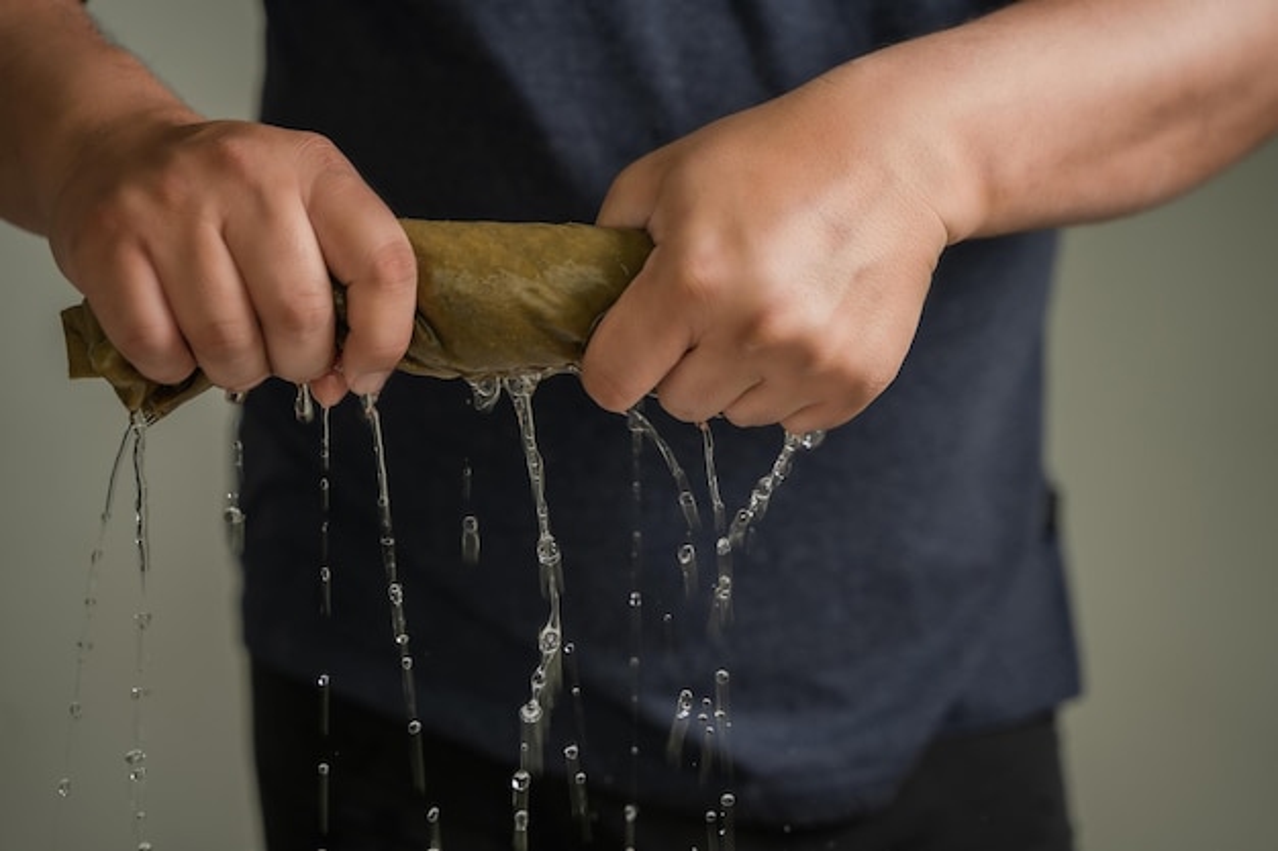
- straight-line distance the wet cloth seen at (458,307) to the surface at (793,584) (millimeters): 246
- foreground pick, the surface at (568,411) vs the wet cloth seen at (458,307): wet cloth seen at (458,307)
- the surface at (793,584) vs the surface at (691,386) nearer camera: surface at (691,386)
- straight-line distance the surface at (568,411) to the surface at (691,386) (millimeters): 169
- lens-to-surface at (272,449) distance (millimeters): 971
